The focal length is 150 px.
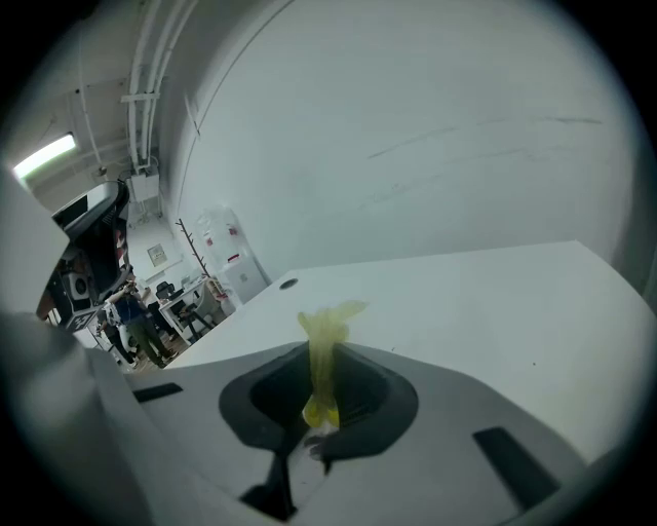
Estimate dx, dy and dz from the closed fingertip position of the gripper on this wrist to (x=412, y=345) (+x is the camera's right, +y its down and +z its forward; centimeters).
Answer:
(10.9, 4.7, 5.3)

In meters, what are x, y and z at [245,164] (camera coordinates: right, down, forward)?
(-0.511, -0.617, 0.816)

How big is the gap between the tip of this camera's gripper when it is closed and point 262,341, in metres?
0.22

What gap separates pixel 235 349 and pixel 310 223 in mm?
643

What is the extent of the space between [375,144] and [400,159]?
0.11m

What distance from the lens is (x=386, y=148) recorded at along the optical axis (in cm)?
45.0

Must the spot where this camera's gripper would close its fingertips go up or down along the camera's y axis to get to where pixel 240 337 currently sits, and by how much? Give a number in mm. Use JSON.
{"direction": "down", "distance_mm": 115}

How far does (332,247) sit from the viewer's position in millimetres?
773

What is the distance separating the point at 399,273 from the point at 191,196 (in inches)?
94.84

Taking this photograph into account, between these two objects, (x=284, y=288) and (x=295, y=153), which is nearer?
(x=284, y=288)

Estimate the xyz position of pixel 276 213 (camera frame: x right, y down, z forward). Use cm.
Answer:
(-29.8, -29.3, 86.9)

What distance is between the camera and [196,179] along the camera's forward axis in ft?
4.12

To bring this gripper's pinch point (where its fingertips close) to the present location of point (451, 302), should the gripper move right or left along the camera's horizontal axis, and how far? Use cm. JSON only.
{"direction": "right", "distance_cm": 18.8}

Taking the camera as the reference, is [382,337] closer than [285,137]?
Yes

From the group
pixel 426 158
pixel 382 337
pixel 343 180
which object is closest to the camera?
pixel 382 337

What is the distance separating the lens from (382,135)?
43.2 cm

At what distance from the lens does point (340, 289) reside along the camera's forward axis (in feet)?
1.15

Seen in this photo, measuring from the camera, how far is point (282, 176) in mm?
725

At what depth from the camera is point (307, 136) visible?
0.56 metres

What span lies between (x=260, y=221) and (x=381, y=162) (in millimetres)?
829

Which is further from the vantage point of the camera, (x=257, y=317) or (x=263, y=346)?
(x=257, y=317)

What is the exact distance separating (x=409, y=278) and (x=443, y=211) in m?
0.36

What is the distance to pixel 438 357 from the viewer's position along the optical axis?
0.13m

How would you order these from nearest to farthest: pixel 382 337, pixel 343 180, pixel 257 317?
pixel 382 337 → pixel 257 317 → pixel 343 180

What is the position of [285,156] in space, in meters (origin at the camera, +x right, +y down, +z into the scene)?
(-0.201, -0.520, 0.659)

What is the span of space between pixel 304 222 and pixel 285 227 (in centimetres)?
15.1

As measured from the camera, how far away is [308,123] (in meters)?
0.53
